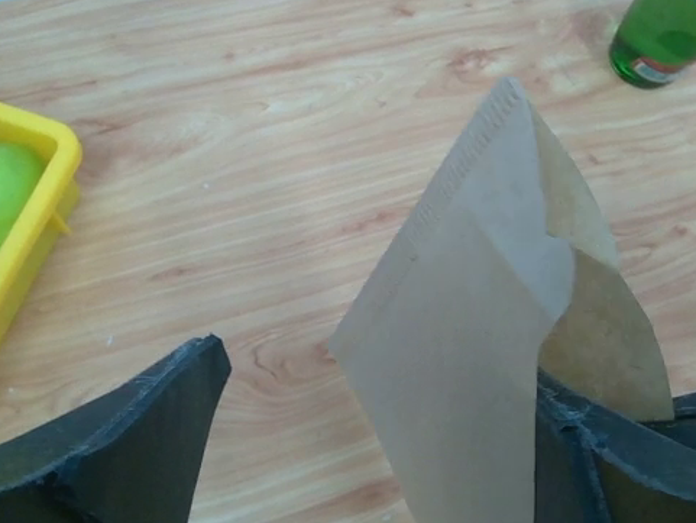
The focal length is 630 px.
Say whether the arm needs to shift left or right to align with the beige paper sheet near (495, 294). Tell me briefly.
=> The beige paper sheet near (495, 294)? right.
Tell me the distance between the camera and the beige paper sheet near (495, 294). A rough figure will do. Answer in a sentence.
=> The depth is 0.13 m.
